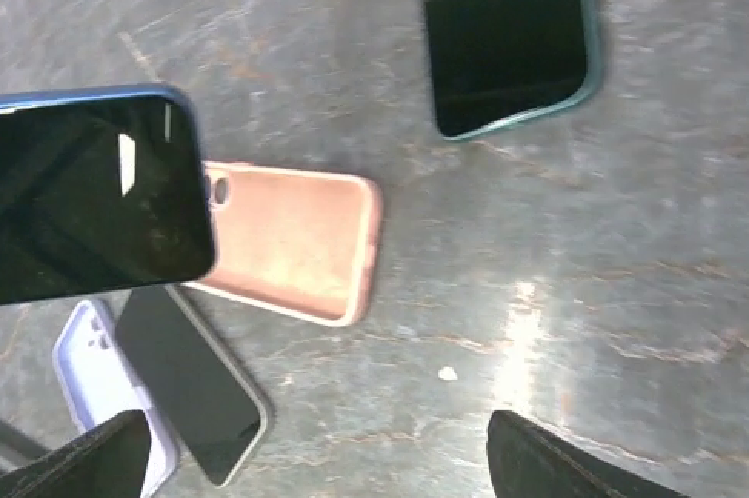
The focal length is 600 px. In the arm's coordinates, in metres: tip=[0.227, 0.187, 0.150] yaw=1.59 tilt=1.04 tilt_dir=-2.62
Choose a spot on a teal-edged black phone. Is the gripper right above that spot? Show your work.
Teal-edged black phone: at (511, 40)
Spot straight below the gripper: (525, 387)
Gap right in the image ≈ -0.001 m
Gap up in the image ≈ 0.145 m
Image right, in the arm's axes = (cos(yaw), sin(yaw)) = (cos(1.59), sin(1.59)) = (-0.019, 1.000)
Image up, in the arm's axes = (-sin(yaw), cos(yaw)) = (-1.000, -0.019)
Move = gap right · image right + gap up · image up = -0.001 · (-0.019, 1.000) + 0.145 · (-1.000, -0.019) = (-0.145, -0.004) m
New position = tip + move = (0.227, 0.187) + (-0.145, -0.004) = (0.082, 0.183) m
Distance to move = √((-0.145)² + (-0.004)²) = 0.145 m
Lined up (within 0.02 m)? 0.145 ≥ 0.02, so no
